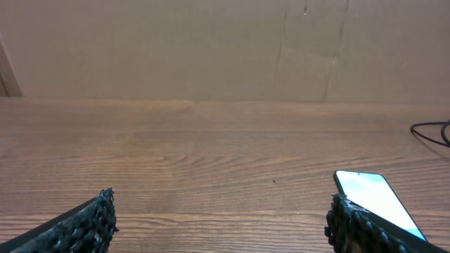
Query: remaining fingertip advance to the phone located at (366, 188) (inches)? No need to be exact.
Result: 7 inches
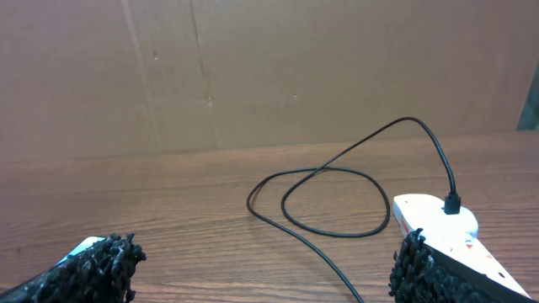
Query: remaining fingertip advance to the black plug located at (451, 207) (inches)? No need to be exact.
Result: 7 inches
